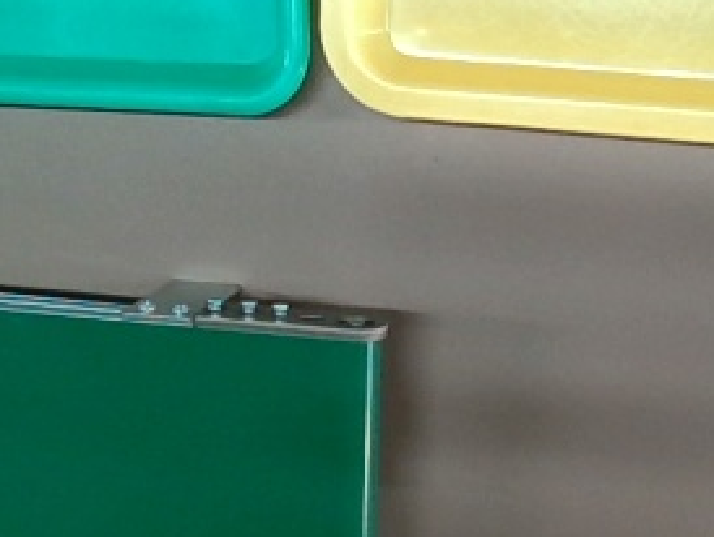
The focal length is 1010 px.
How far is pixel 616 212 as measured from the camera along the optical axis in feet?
1.517

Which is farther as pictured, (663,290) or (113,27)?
(113,27)

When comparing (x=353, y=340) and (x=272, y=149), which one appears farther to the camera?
(x=272, y=149)

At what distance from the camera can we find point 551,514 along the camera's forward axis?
1.644 feet

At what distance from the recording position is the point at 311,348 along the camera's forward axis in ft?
1.434

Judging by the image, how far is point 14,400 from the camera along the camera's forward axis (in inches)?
18.59

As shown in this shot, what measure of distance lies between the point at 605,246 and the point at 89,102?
244mm

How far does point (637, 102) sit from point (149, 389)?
0.808 ft

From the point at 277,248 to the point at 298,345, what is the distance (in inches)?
3.12

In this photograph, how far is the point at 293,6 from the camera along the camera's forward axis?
459 millimetres

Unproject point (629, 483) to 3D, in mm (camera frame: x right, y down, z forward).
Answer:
(137, 108, 488)

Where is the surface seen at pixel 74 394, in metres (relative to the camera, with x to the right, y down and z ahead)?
(-0.125, 0.058, 0.465)

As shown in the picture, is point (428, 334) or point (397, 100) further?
point (428, 334)

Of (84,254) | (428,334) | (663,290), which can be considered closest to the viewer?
(663,290)

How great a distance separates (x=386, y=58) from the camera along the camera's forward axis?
18.16 inches

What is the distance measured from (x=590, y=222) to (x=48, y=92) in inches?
9.99

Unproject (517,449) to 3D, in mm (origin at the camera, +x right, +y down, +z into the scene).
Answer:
(81, 91, 498)

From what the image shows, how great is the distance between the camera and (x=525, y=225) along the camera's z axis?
0.473 meters

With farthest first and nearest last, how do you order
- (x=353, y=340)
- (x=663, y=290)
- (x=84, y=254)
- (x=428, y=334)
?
(x=84, y=254), (x=428, y=334), (x=663, y=290), (x=353, y=340)

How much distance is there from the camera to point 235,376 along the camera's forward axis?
0.447 m

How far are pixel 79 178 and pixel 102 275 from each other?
0.158 ft

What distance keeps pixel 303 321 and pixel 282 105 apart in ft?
0.357

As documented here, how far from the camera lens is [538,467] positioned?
497 mm
